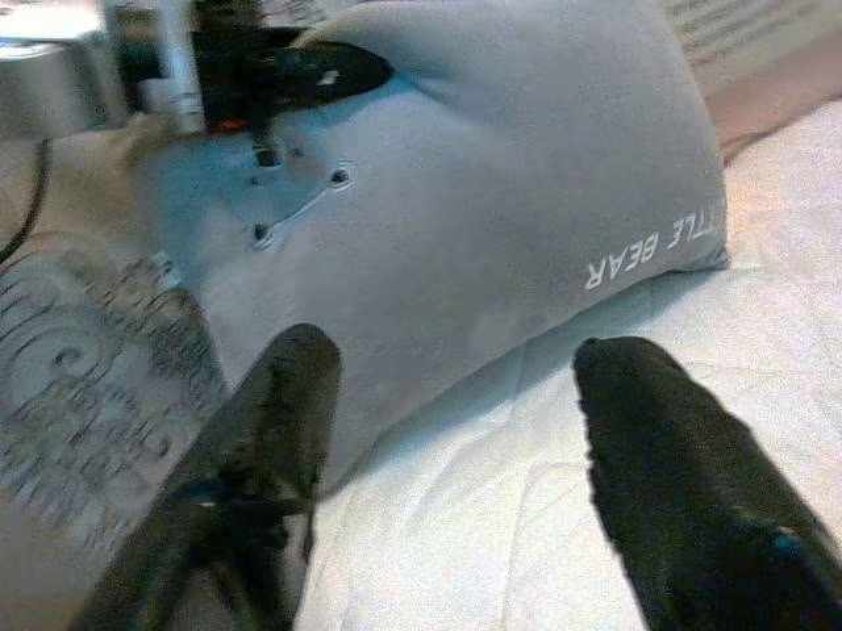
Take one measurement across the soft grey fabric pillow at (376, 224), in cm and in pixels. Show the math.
Actual size ≈ 35.2 cm
Opposite edges: (208, 318), (682, 55)
Size in pixels = √((682 − 208)² + (318 − 55)²) = 542 px
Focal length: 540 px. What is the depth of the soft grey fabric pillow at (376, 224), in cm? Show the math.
Distance from the camera = focal length × actual size / size in pixels = 540 × 35.2 / 542 = 35.1 cm
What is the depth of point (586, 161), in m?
0.34
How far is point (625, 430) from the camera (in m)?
0.08
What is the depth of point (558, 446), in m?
0.33
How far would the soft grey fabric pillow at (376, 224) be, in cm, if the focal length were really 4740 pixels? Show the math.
Distance from the camera = focal length × actual size / size in pixels = 4740 × 35.2 / 542 = 307.8 cm
